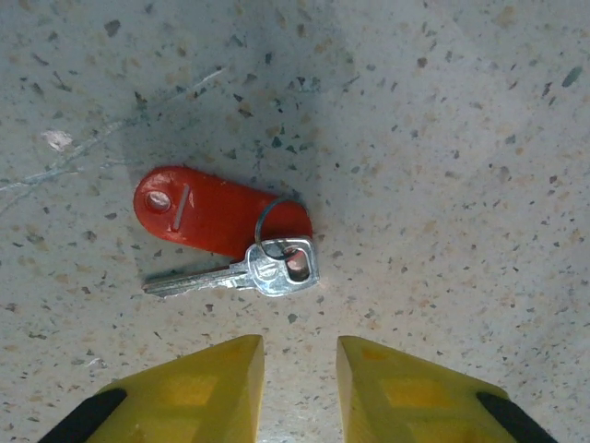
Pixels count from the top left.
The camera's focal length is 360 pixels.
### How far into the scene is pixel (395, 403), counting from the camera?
2.4 inches

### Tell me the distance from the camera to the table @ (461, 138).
3.8 inches

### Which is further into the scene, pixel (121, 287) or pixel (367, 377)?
Pixel (121, 287)

